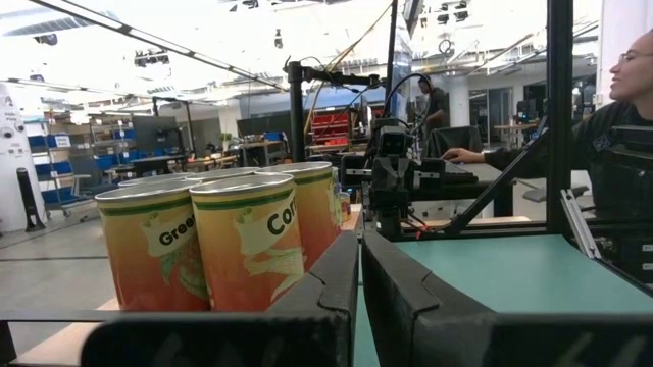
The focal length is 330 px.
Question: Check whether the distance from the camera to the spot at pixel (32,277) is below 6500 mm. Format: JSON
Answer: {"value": true}

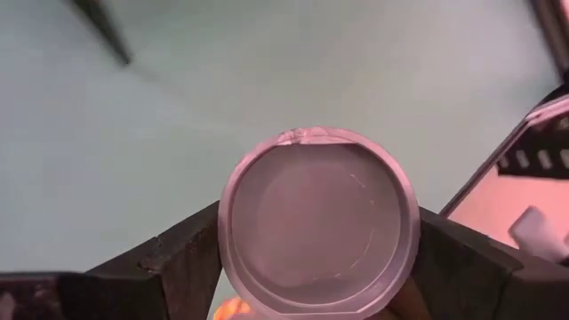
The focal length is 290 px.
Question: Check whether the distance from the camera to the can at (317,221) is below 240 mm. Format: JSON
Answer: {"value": true}

